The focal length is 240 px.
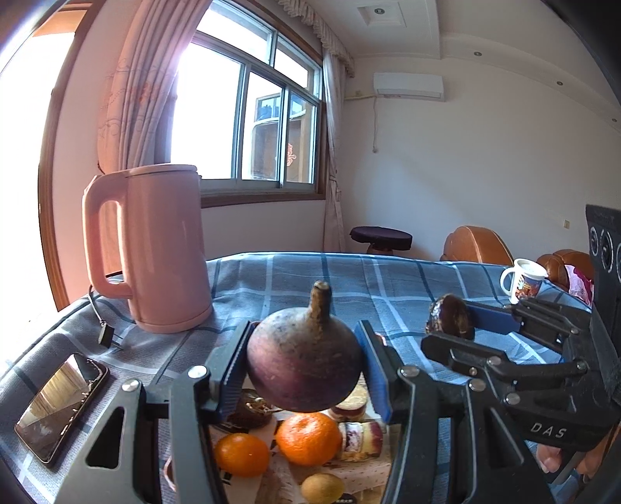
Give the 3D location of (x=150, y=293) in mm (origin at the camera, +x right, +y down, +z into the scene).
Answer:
(-208, 39, 271)

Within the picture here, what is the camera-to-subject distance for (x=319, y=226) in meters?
2.454

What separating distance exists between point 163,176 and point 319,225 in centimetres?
225.5

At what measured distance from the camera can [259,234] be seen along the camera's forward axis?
5.309 ft

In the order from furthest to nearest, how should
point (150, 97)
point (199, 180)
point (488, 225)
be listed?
point (488, 225), point (150, 97), point (199, 180)

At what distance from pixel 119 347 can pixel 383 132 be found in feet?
9.106

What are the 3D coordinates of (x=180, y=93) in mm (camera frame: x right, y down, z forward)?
(-641, -895, 869)

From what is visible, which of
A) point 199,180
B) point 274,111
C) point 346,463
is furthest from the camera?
point 274,111

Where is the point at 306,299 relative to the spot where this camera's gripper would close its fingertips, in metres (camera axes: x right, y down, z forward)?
(0.004, 0.022, 0.262)

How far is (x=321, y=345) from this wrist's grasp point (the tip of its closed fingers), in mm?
47

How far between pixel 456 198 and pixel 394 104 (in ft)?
4.056

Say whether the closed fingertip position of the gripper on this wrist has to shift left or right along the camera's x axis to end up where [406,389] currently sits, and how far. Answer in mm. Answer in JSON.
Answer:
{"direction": "right", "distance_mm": 36}

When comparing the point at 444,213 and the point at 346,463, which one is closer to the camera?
the point at 346,463

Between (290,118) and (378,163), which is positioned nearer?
(290,118)

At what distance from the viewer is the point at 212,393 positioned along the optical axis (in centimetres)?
6.9

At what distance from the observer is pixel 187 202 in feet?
0.945

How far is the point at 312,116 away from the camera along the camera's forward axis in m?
2.084

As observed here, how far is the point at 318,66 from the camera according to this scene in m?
1.861

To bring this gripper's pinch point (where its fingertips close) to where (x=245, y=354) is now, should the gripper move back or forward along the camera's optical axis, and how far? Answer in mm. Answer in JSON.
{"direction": "back", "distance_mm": 33}

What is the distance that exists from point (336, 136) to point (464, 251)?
64.51 inches

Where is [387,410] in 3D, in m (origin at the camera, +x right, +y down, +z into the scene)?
(0.027, 0.047, 0.063)

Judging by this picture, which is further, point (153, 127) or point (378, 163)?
point (378, 163)

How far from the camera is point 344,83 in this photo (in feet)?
6.947

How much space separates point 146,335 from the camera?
0.881 feet

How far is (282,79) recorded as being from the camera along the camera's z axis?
1.468m

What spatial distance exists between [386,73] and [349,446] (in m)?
2.973

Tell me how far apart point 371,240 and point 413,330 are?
1844 mm
